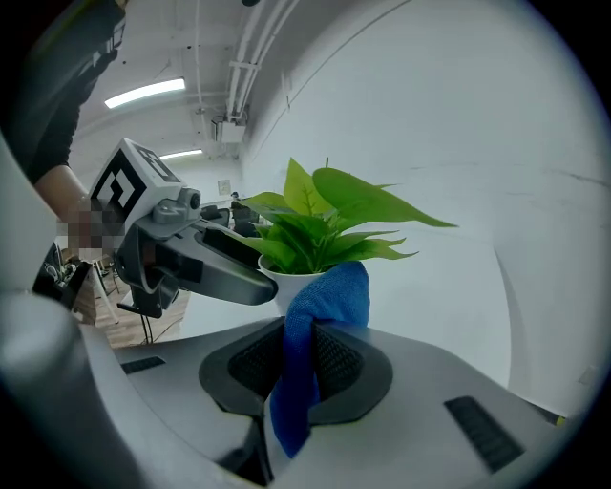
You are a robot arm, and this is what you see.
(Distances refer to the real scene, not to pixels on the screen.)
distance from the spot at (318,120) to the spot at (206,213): 170.2 cm
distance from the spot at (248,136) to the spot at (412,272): 468.1 cm
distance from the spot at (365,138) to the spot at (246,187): 470.7 cm
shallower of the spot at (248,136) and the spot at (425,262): the spot at (425,262)
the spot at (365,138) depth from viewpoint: 76.6 cm
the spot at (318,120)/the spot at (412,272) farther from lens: the spot at (318,120)
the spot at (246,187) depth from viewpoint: 460.7 cm
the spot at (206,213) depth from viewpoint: 168.1 cm
